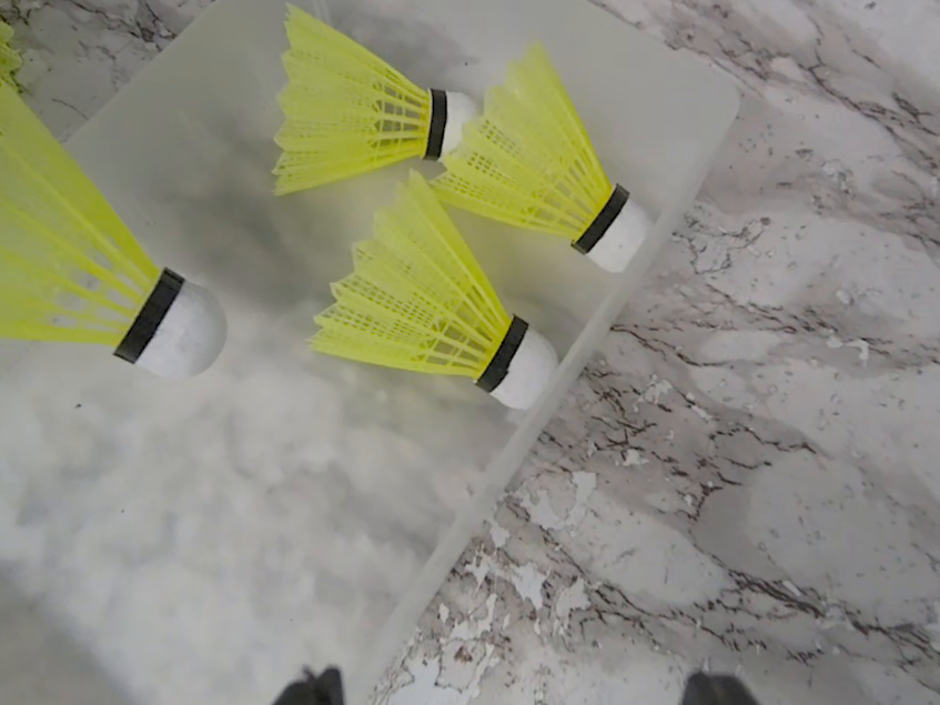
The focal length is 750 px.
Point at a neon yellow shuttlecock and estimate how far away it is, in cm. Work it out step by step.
Location: (416, 311)
Opposite edges: (353, 255), (555, 365)
Apparent size = √((555 − 353)² + (365 − 255)²) = 230 px
Physical size ≈ 7.4 cm
Depth = focal length × physical size ÷ apparent size = 750 × 7.4 ÷ 230 = 24.1 cm
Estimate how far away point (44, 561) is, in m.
0.242
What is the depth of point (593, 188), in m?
0.256
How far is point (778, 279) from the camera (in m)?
0.285
